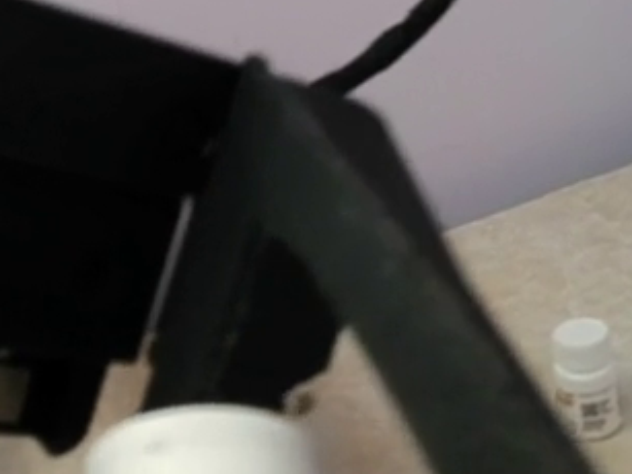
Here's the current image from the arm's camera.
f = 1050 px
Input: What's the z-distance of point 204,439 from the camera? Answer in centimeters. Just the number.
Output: 9.4
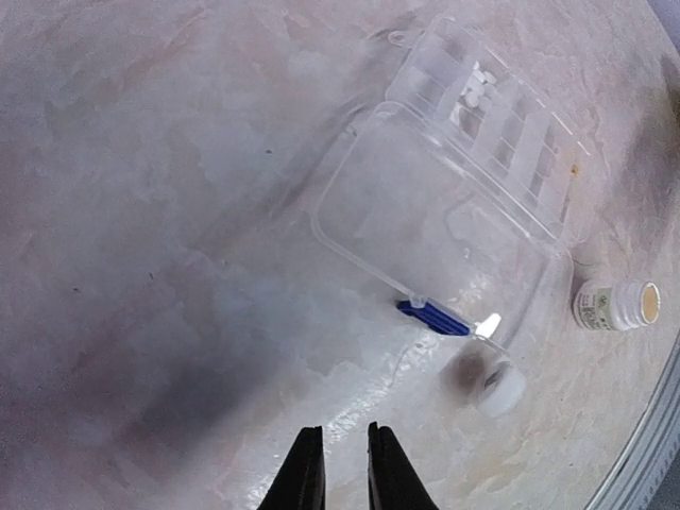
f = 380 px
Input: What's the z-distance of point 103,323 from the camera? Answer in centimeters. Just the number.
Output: 11.6
